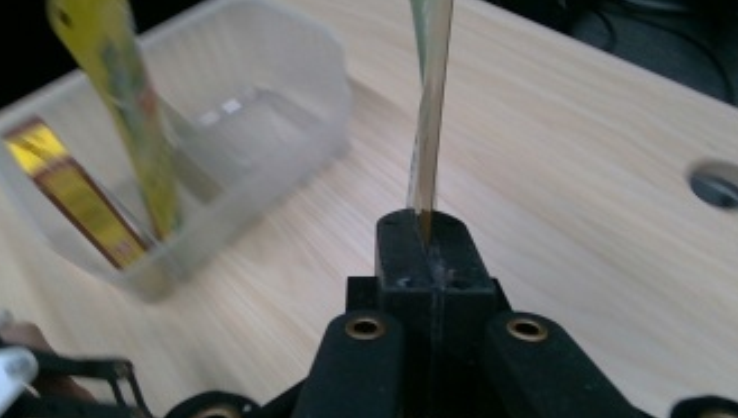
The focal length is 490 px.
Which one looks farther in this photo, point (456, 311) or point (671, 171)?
point (671, 171)

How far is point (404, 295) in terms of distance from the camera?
0.079 m

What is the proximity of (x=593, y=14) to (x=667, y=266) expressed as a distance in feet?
5.322

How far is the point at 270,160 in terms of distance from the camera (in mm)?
346

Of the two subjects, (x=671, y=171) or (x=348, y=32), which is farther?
(x=348, y=32)

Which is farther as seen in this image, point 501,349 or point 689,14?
point 689,14

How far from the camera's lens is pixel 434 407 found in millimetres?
82

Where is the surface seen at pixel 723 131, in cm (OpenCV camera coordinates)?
(28.3, -6.2, 38.7)

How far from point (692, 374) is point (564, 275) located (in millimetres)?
89

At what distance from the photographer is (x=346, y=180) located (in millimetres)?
396

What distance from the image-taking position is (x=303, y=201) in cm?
38.9

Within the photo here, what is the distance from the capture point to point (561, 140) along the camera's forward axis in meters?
0.398

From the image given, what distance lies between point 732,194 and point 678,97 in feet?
0.346

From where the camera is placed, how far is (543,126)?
1.344ft

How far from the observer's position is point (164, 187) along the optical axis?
1.073ft

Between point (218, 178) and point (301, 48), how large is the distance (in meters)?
0.130

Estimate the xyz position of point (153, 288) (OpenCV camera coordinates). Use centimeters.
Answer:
(-14.8, 5.5, 33.3)
